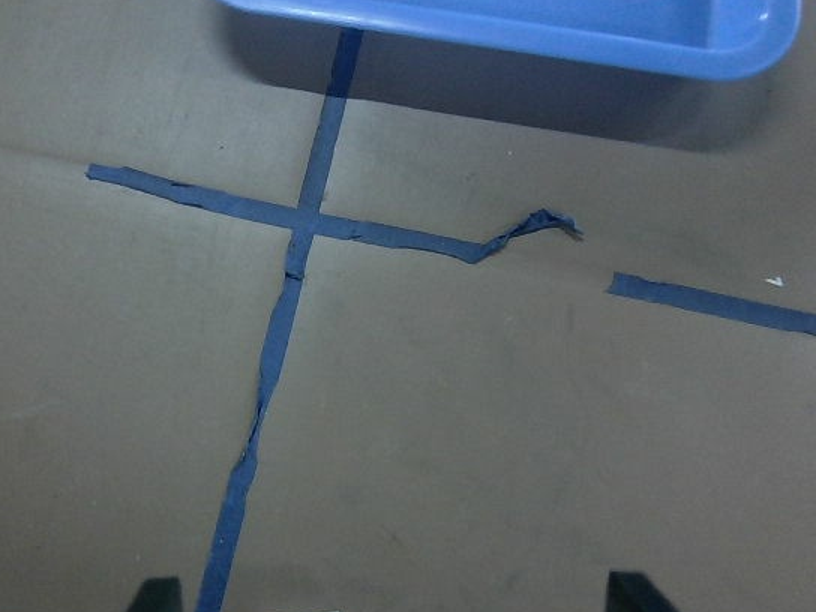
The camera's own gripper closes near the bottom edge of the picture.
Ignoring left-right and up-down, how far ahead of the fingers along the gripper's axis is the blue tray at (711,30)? Roughly 18.3 centimetres.
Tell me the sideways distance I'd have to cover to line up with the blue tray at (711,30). Best guess: 16.0 centimetres to the right.
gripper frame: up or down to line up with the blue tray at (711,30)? It's up in the gripper's frame.
